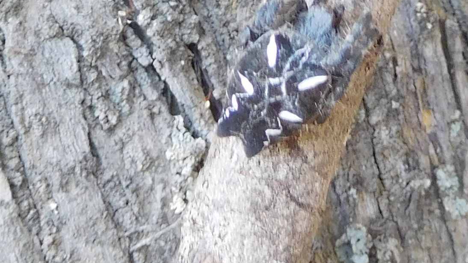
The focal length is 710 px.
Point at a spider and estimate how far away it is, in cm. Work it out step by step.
Position in the image: (291, 66)
Endpoints: (245, 152), (339, 7)
Apparent size = sqrt((339 - 245)^2 + (152 - 7)^2) = 173 px
Physical size: about 1.9 cm
Distance = focal length * physical size / apparent size = 710 * 1.9 / 173 = 7.8 cm
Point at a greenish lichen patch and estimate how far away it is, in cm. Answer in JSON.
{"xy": [451, 192], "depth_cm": 11.4}
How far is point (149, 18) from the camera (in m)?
0.10
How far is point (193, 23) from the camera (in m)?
0.11
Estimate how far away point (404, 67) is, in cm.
11.6
